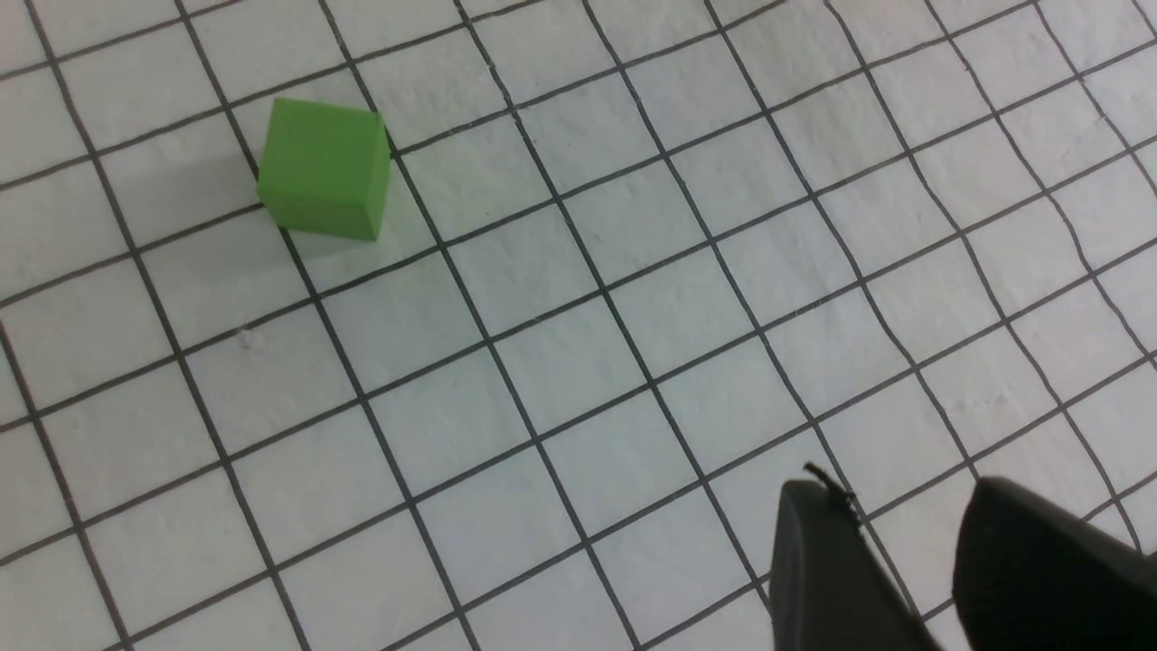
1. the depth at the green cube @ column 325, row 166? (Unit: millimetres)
266mm
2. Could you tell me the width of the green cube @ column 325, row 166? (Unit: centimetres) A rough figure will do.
4cm
